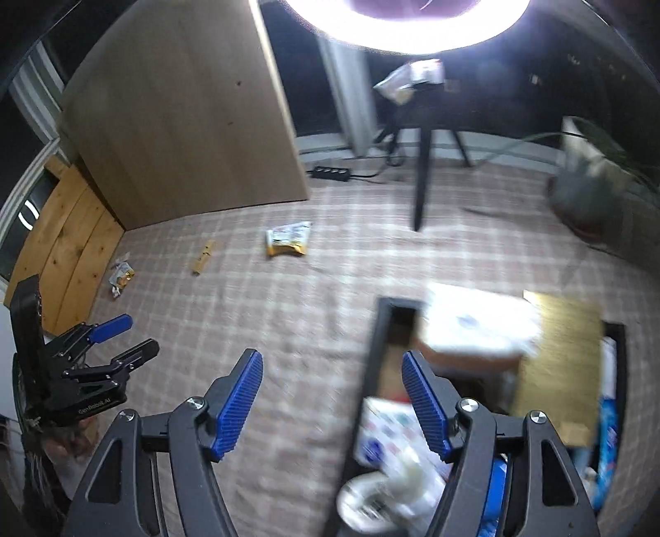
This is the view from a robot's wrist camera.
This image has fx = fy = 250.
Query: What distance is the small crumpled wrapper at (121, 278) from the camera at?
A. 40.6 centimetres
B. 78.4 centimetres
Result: A. 40.6 centimetres
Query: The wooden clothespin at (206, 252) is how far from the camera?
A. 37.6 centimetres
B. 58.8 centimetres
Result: A. 37.6 centimetres
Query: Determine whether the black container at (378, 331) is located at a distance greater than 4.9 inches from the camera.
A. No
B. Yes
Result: B. Yes
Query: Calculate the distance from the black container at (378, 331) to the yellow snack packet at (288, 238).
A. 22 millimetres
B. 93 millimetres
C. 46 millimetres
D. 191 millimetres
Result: D. 191 millimetres
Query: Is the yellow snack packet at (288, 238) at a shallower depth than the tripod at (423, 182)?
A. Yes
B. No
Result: B. No
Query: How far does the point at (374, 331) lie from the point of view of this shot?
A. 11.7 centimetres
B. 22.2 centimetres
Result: B. 22.2 centimetres
